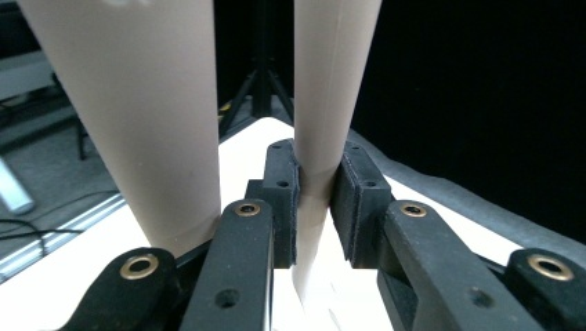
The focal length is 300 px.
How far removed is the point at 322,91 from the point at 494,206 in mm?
1520

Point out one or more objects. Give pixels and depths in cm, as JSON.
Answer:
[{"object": "utensil", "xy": [325, 90], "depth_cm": 7.6}]

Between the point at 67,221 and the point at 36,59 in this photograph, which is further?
the point at 36,59

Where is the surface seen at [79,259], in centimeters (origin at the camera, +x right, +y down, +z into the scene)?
(-27.4, 12.1, 38.3)

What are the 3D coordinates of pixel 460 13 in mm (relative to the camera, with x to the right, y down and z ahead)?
(535, -488, 948)

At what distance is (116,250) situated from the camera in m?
0.40

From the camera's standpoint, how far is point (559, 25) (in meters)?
0.84

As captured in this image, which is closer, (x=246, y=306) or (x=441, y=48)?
(x=246, y=306)

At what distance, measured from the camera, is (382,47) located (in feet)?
3.80

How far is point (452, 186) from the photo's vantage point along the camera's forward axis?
1.37 metres

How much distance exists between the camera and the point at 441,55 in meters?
1.05

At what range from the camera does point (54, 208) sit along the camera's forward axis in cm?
116.7

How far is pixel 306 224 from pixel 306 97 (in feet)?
0.17

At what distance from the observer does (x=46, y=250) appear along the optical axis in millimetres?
1042

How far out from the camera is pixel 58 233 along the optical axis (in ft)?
3.58

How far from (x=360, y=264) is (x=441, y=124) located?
124.2 centimetres

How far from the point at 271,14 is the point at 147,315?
145.9 centimetres

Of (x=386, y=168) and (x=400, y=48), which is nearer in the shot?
(x=400, y=48)
